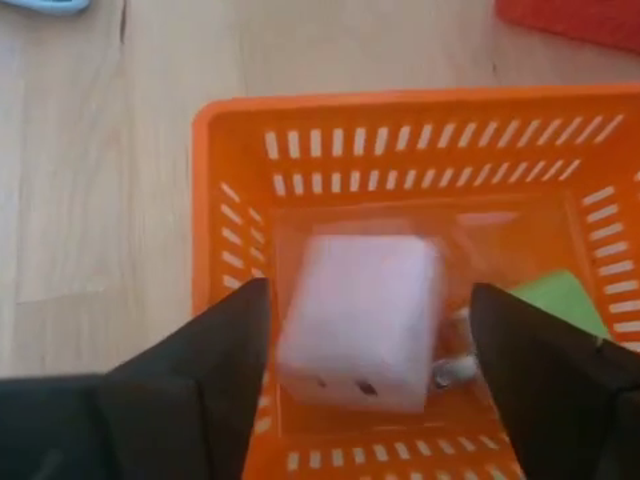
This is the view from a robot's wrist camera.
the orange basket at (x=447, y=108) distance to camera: 0.128 m.
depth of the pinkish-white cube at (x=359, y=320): 0.121 m.
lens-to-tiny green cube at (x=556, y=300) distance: 0.133 m.
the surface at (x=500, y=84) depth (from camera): 0.192 m.
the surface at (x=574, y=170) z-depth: 0.162 m.
